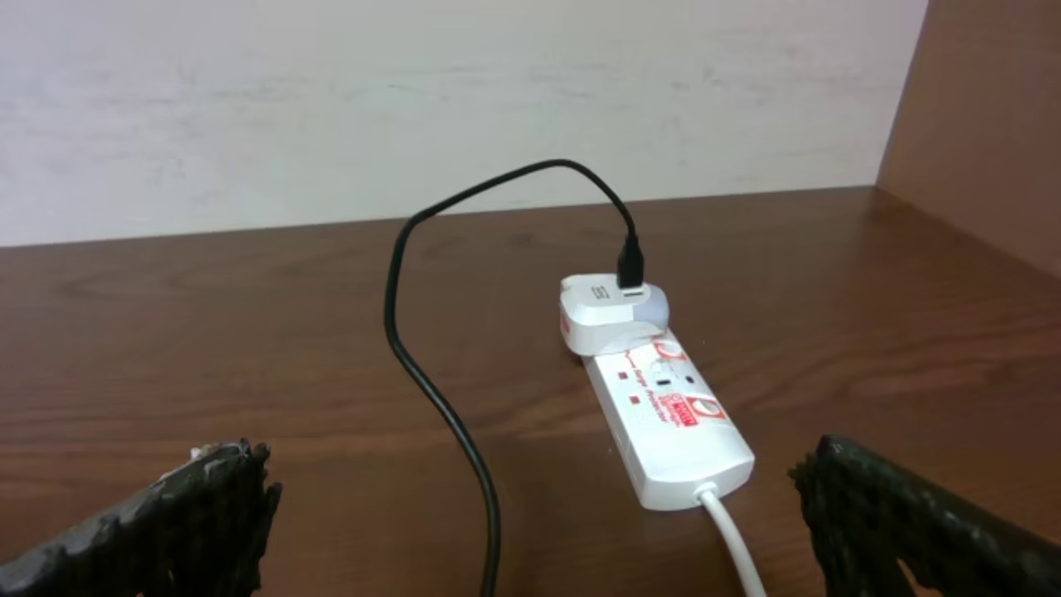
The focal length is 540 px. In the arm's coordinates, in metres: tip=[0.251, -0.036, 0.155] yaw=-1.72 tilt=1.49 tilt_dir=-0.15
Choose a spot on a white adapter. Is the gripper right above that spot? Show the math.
White adapter: at (614, 317)
Spot straight below the gripper: below the picture
Error right in the picture ~ 0.050 m
Error up in the picture ~ 0.223 m
Picture right, in the arm's axes = (cos(yaw), sin(yaw)) = (cos(-1.72), sin(-1.72)) = (-0.149, -0.989)
Picture up, in the arm's axes = (-sin(yaw), cos(yaw)) = (0.989, -0.149)
Move = error right * picture right + error up * picture up = 0.050 * (-0.149, -0.989) + 0.223 * (0.989, -0.149) = (0.213, -0.083) m
Target = tip + move = (0.251, -0.036) + (0.213, -0.083) = (0.464, -0.119) m
Length of the move = sqrt(0.213**2 + (-0.083)**2) = 0.229 m
Lined up (within 0.02 m)? 0.229 >= 0.02, so no
